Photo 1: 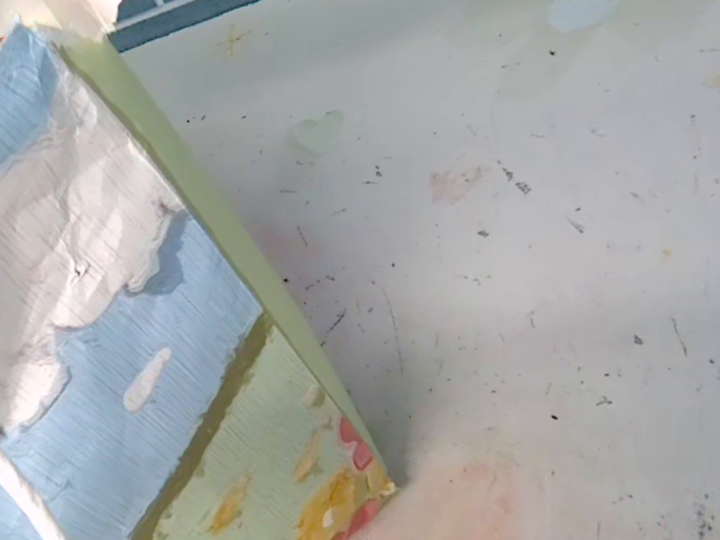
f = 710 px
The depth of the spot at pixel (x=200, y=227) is 205 mm.
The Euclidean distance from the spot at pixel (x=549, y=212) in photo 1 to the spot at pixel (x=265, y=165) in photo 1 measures 176 mm.
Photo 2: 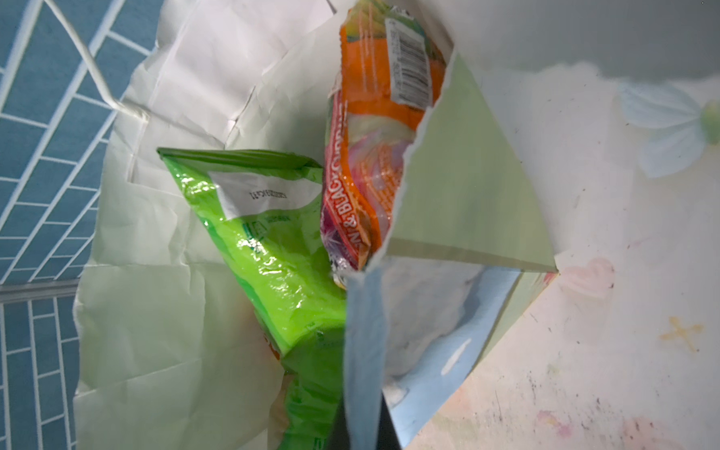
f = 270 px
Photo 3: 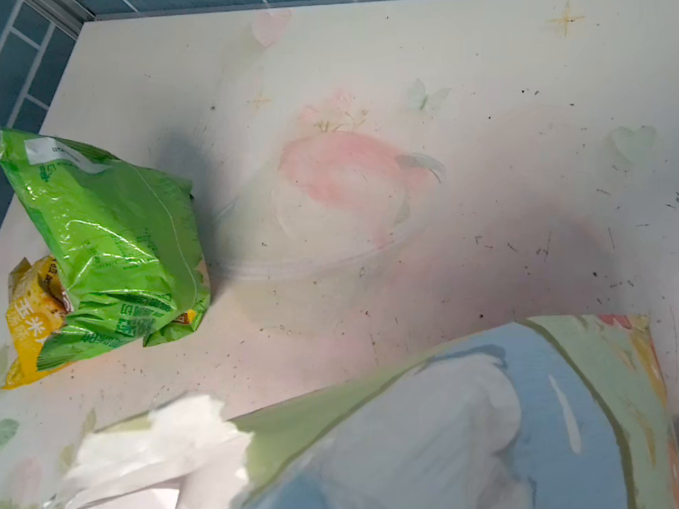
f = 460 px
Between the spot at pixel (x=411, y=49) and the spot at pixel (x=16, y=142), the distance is 338 mm.
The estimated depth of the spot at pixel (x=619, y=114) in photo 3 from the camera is 359 mm.
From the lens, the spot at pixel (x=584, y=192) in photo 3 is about 355 mm away.
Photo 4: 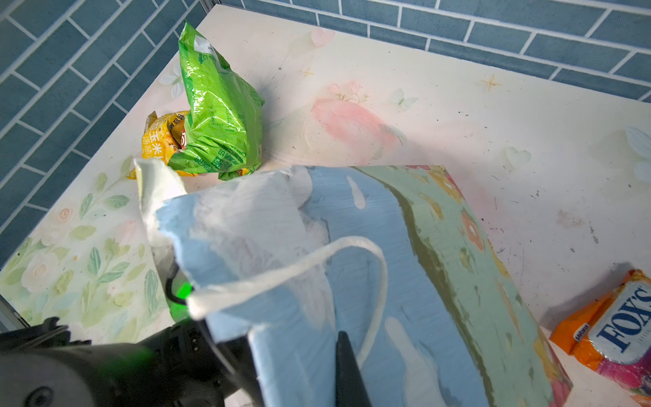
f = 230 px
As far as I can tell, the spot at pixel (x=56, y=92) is 433 mm from the camera.
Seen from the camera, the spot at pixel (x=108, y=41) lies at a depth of 469 mm.
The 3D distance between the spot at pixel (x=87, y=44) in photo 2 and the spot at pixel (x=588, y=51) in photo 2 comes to 484 mm.
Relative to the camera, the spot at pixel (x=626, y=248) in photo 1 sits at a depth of 417 mm.
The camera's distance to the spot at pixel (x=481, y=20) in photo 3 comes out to 452 mm.
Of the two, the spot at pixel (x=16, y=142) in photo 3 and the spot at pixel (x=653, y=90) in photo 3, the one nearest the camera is the spot at pixel (x=653, y=90) in photo 3.
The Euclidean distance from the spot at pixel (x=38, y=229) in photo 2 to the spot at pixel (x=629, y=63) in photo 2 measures 859 mm.
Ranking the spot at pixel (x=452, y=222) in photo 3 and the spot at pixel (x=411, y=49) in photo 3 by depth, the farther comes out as the spot at pixel (x=411, y=49) in photo 3.
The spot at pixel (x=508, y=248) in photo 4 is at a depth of 309 mm.
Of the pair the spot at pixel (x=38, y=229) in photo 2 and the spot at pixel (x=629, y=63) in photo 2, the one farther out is the spot at pixel (x=38, y=229) in photo 2.
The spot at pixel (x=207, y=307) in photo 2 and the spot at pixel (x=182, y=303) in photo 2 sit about 20 mm from each other.
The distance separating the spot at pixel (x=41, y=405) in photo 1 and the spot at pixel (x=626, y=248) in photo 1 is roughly 320 mm.
